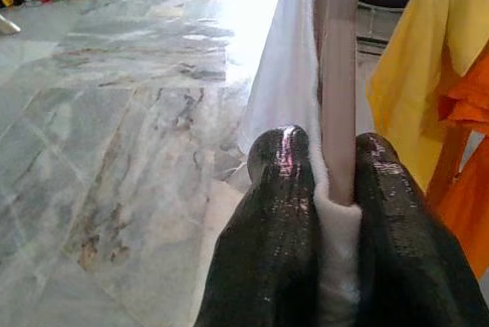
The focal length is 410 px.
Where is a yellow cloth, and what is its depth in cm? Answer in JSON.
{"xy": [456, 13], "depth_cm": 40.7}
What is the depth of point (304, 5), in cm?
9.9
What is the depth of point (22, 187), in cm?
102.1
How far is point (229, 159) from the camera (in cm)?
116.0
